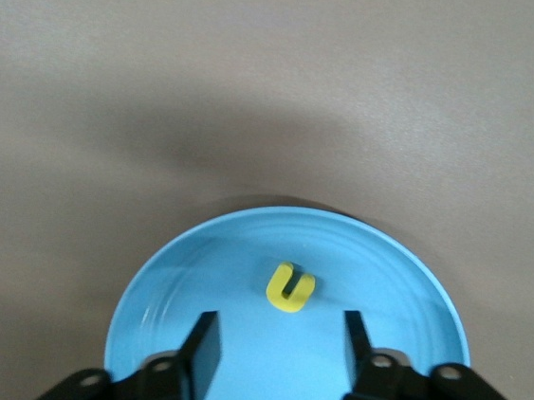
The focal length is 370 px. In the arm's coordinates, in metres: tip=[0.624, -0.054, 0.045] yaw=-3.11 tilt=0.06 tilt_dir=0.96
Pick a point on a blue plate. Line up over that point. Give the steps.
Blue plate: pixel (190, 285)
Where the gripper would land: (286, 296)
Error right in the picture ≈ -0.054 m
Error up in the picture ≈ 0.002 m
Picture right, in the arm's axes = (cos(yaw), sin(yaw)) = (cos(-3.11), sin(-3.11)) = (-1.000, -0.032)
Picture up, in the arm's axes = (-sin(yaw), cos(yaw)) = (0.032, -1.000)
Move = error right * picture right + error up * picture up = -0.054 * (-1.000, -0.032) + 0.002 * (0.032, -1.000) = (0.054, 0.000) m
Goal = tip + move = (0.624, -0.054) + (0.054, 0.000) = (0.678, -0.054) m
Distance to move = sqrt(0.054^2 + 0.000^2) = 0.054 m
Lined up already (within 0.02 m)? 0.054 >= 0.02, so no
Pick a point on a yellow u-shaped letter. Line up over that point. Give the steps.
Yellow u-shaped letter: pixel (289, 303)
Where the gripper would land: (286, 296)
Error right in the picture ≈ 0.002 m
Error up in the picture ≈ -0.004 m
Picture right, in the arm's axes = (cos(yaw), sin(yaw)) = (cos(-3.11), sin(-3.11)) = (-1.000, -0.032)
Picture up, in the arm's axes = (-sin(yaw), cos(yaw)) = (0.032, -1.000)
Move = error right * picture right + error up * picture up = 0.002 * (-1.000, -0.032) + (-0.004) * (0.032, -1.000) = (-0.002, 0.004) m
Goal = tip + move = (0.624, -0.054) + (-0.002, 0.004) = (0.622, -0.050) m
Distance to move = sqrt((-0.002)^2 + 0.004^2) = 0.004 m
Lined up already (within 0.02 m)? 0.004 < 0.02, so yes
